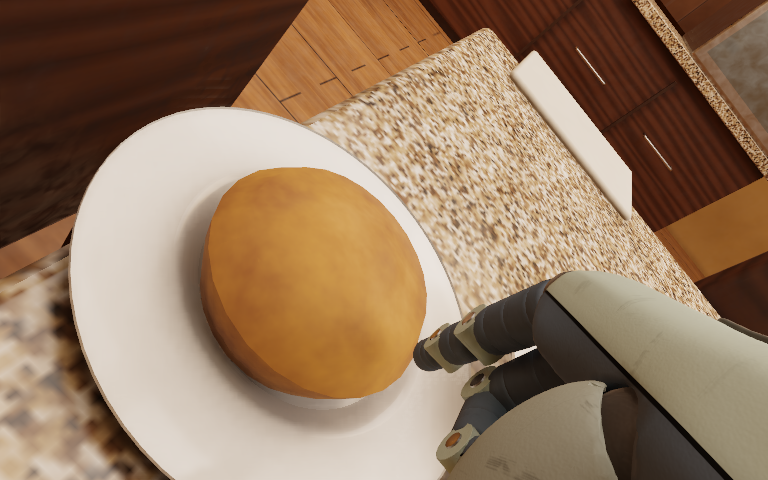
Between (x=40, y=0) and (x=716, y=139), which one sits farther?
(x=716, y=139)

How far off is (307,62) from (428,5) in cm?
146.3

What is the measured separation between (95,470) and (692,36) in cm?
337.1

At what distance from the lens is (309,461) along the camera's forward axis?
0.20 m

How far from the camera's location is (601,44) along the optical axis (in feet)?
8.90

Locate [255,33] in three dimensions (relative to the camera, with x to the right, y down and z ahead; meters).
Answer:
(-0.122, -0.196, 0.479)

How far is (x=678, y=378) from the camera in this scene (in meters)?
0.07

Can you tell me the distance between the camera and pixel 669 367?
0.07 meters

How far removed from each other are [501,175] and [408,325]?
12.42 inches

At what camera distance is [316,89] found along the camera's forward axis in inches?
70.92

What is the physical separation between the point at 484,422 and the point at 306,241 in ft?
0.31

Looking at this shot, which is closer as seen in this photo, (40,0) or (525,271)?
(40,0)

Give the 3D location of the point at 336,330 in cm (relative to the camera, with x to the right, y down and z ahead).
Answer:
(-1.7, 3.3, 18.5)

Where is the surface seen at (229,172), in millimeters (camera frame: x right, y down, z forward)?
(-74, -32, 242)

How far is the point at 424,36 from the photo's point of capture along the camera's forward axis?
9.089ft

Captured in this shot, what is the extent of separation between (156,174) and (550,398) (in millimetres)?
189

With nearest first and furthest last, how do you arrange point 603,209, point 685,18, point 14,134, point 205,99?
point 14,134
point 205,99
point 603,209
point 685,18

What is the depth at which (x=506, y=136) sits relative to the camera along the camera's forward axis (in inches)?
21.90

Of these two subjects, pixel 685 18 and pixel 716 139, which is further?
pixel 685 18

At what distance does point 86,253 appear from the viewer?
0.18 m

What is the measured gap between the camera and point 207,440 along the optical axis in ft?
0.57

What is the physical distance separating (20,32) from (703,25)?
3.38m

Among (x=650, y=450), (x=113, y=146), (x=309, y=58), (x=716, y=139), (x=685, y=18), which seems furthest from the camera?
(x=685, y=18)
